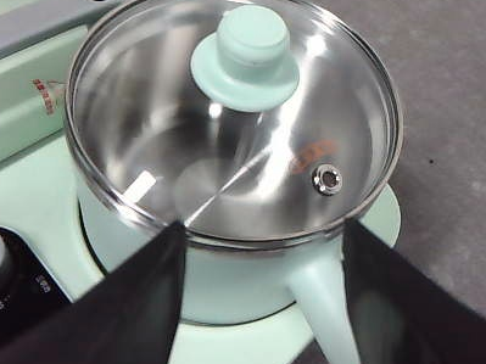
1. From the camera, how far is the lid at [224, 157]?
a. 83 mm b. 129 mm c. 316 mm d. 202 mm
c
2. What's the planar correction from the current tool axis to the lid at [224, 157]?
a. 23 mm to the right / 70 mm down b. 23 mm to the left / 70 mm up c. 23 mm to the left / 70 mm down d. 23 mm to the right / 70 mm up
c
